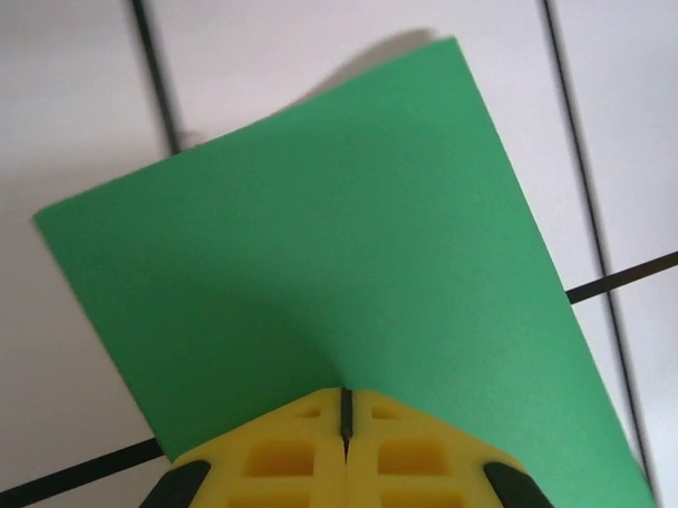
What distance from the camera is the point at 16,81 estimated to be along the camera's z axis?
0.260 ft

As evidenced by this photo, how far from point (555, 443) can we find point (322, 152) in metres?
0.094

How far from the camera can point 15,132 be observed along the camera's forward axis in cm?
7.9

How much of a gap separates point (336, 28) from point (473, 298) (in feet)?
0.227

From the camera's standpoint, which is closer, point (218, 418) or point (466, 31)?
point (218, 418)

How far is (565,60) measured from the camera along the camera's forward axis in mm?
117

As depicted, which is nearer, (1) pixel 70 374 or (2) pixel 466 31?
(1) pixel 70 374

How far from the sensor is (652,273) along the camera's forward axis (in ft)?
0.413

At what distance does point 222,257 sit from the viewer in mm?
88

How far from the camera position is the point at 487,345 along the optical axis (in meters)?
0.105

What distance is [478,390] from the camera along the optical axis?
0.104 metres

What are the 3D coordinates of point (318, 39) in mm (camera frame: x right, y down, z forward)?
(-5, -47, 96)

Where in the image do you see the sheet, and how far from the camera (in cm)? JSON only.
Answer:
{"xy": [320, 261], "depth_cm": 9.3}

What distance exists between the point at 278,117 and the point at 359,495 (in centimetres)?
7.2

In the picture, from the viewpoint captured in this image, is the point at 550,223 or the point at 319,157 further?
the point at 550,223

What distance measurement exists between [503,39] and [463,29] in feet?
0.039

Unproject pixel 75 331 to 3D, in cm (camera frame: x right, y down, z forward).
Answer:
(-4.9, 1.4, 8.1)

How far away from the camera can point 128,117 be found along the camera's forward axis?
8.5 centimetres
